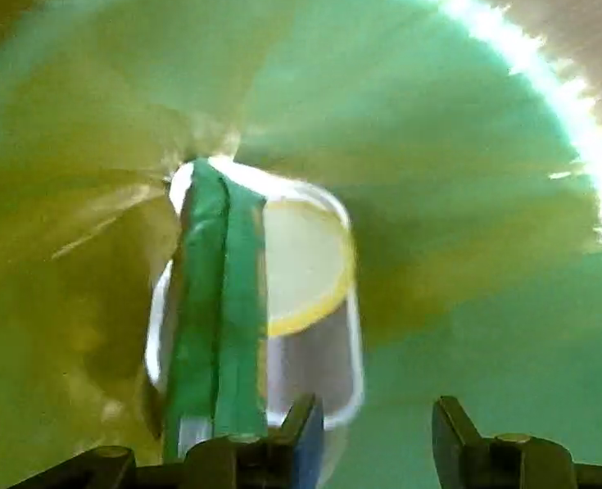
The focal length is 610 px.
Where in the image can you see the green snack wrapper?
(210, 314)

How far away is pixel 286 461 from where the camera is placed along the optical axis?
0.097 m

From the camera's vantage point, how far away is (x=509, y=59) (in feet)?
0.884

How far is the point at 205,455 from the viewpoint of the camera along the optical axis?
0.094 metres

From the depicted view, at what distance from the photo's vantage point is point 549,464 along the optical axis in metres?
0.086

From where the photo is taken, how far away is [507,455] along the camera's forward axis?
9.4 centimetres

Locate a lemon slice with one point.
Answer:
(316,265)

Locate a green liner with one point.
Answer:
(496, 134)

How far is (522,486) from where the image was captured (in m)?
0.081
